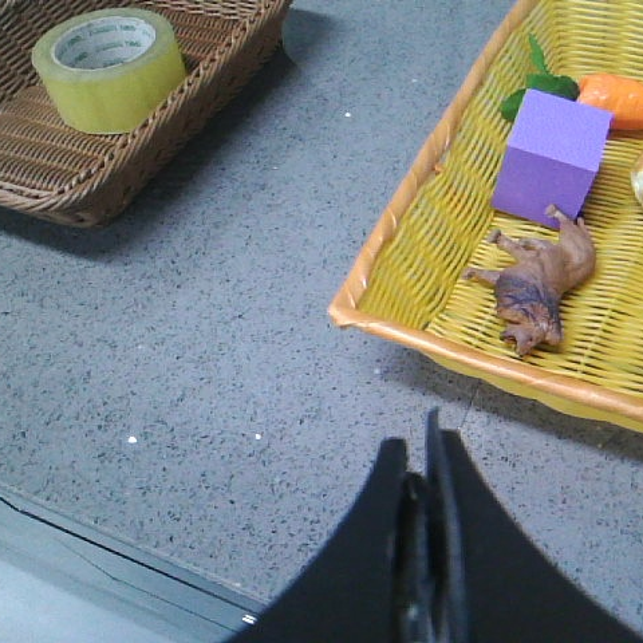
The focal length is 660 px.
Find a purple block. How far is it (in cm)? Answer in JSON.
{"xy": [557, 134], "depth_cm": 42.5}
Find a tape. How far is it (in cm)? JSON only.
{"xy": [87, 47], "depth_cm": 55.3}
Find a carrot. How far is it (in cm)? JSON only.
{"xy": [638, 106], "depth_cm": 48.6}
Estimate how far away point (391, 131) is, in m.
0.55
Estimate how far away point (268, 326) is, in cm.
43.1
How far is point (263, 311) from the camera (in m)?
0.44
